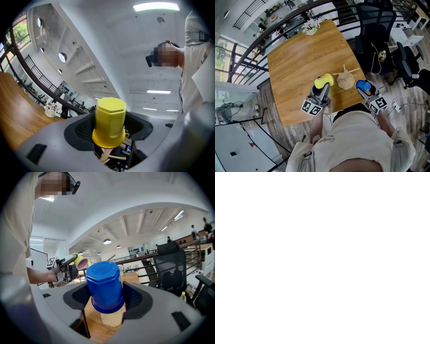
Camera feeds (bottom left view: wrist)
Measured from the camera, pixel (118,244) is 23 ft away.
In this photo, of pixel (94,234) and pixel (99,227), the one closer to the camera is pixel (99,227).
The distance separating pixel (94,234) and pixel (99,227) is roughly 11 ft.
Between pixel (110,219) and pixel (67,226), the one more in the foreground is pixel (110,219).
